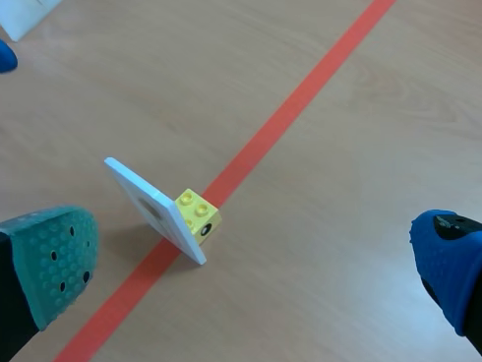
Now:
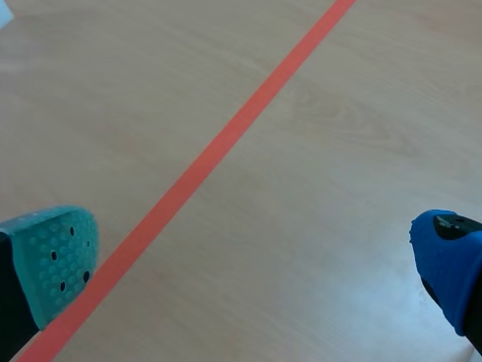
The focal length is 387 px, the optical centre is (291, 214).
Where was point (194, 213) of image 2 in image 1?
[249, 195]
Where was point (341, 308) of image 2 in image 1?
[404, 299]
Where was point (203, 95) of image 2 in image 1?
[258, 73]
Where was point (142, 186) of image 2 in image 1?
[196, 165]
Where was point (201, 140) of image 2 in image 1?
[256, 119]
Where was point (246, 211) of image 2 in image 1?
[303, 194]
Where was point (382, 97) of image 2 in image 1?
[447, 77]
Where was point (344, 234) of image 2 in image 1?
[407, 222]
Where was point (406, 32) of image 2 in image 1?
[475, 7]
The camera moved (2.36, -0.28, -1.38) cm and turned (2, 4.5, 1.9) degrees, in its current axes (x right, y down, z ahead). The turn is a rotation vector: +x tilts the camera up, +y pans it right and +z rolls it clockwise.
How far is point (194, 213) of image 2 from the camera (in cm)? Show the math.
Match in image 1: (249, 195)
Lens distortion: small
Without the rotation = (249, 195) rotated by (-2, -4.5, -1.9) degrees = (218, 210)
Parallax in x = 218 - 194 = 24 px
Pixels from centre = 218 - 291 = -73 px
Depth = (focal length · move right - pixels from centre · move ahead) / parallax = (387 · 2.36 - (-73) · (-1.38)) / 24 = (913.32 - 100.74) / 24 = 812.58 / 24 = 33.9 cm
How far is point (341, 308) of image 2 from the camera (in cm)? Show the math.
Match in image 1: (404, 299)
Lens distortion: small
Without the rotation = (404, 299) rotated by (-2, -4.5, -1.9) degrees = (375, 308)
Parallax in x = 375 - 341 = 34 px
Pixels from centre = 375 - 291 = 84 px
Depth = (focal length · move right - pixels from centre · move ahead) / parallax = (387 · 2.36 - 84 · (-1.38)) / 34 = (913.32 - (-115.92)) / 34 = 1029.24 / 34 = 30.3 cm
